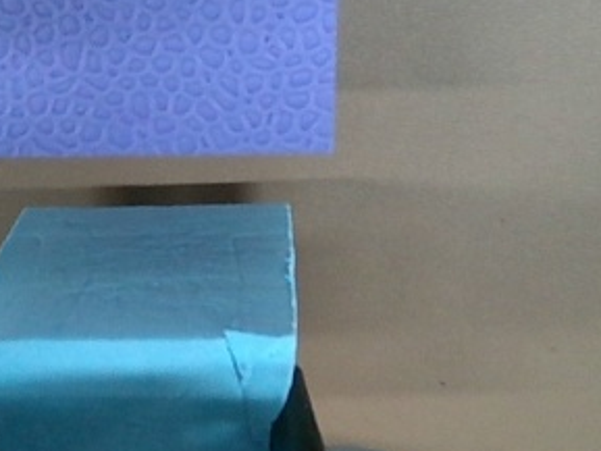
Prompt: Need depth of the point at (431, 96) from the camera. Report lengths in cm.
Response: 19.9 cm.

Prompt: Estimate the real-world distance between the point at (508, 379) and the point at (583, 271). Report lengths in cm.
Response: 3.7 cm.

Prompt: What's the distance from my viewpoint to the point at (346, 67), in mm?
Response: 194 mm.

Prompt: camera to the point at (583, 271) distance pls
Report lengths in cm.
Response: 22.3 cm.

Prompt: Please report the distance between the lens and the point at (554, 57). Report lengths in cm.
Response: 19.7 cm.

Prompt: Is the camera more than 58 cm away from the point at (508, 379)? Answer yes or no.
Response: No.

